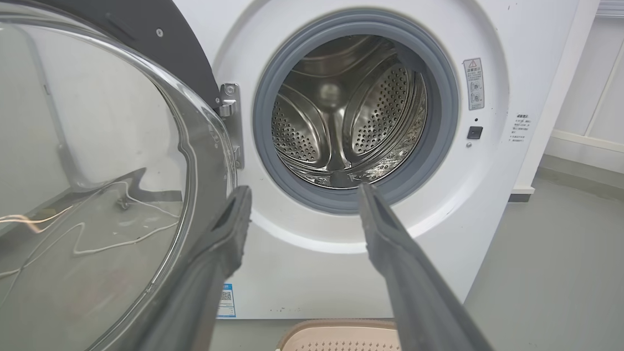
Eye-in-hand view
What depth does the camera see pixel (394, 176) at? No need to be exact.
54 centimetres

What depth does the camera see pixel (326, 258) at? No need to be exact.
56 centimetres

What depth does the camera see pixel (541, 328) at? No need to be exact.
66 centimetres

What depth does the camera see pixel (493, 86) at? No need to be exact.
44 centimetres

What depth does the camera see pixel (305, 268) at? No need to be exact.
57 centimetres

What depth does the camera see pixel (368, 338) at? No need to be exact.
51 centimetres

